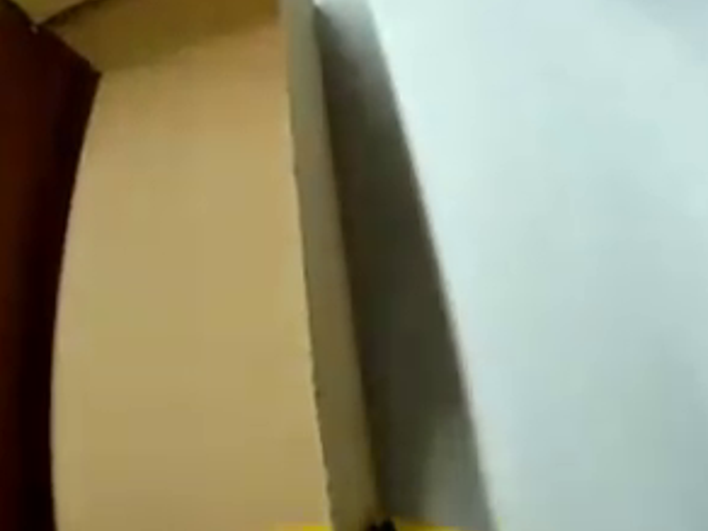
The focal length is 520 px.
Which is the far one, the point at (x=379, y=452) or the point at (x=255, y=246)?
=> the point at (x=255, y=246)
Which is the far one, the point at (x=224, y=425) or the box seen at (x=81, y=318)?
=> the box seen at (x=81, y=318)
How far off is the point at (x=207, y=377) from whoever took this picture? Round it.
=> 7 in
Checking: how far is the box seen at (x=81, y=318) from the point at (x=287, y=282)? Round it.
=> 4 in
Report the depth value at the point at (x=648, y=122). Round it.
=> 8 in
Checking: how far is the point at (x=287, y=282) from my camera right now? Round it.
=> 7 in
